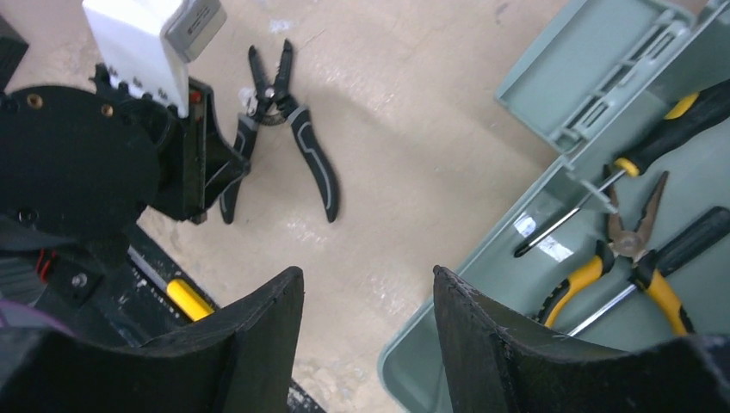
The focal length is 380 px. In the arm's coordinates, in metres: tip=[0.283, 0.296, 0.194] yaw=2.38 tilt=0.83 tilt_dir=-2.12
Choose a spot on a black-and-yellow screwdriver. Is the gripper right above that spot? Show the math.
Black-and-yellow screwdriver: at (701, 111)
Where the gripper would land: (416, 240)
Offset right in the picture ≈ 0.192 m
Offset up in the picture ≈ 0.092 m
Picture right, in the arm's axes = (cos(yaw), sin(yaw)) = (cos(2.38), sin(2.38)) = (-0.724, 0.690)
Picture up, in the arm's axes = (-sin(yaw), cos(yaw)) = (-0.690, -0.724)
Move = offset right · picture right + offset up · picture up = 0.192 · (-0.724, 0.690) + 0.092 · (-0.690, -0.724) = (-0.202, 0.066) m
New position = tip + move = (0.283, 0.296) + (-0.202, 0.066) = (0.081, 0.362) m
Distance to move = √((-0.202)² + 0.066²) = 0.213 m
Lined up (within 0.02 m)? 0.213 ≥ 0.02, so no
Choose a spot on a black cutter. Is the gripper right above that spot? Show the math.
Black cutter: at (272, 94)
Where the gripper would land: (416, 240)
Offset right in the picture ≈ -0.129 m
Offset up in the picture ≈ 0.133 m
Picture right, in the arm's axes = (cos(yaw), sin(yaw)) = (cos(2.38), sin(2.38)) = (-0.724, 0.690)
Picture up, in the arm's axes = (-sin(yaw), cos(yaw)) = (-0.690, -0.724)
Move = offset right · picture right + offset up · picture up = -0.129 · (-0.724, 0.690) + 0.133 · (-0.690, -0.724) = (0.002, -0.185) m
New position = tip + move = (0.283, 0.296) + (0.002, -0.185) = (0.285, 0.111) m
Distance to move = √(0.002² + (-0.185)²) = 0.185 m
Lined up (within 0.02 m)? 0.185 ≥ 0.02, so no
